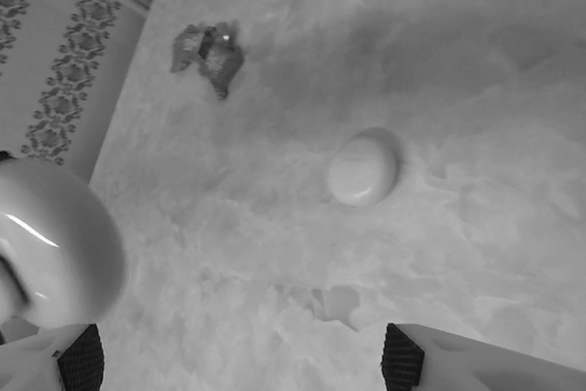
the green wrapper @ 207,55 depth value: 49.2 cm.
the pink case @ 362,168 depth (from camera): 28.1 cm.
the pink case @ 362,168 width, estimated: 4.8 cm.
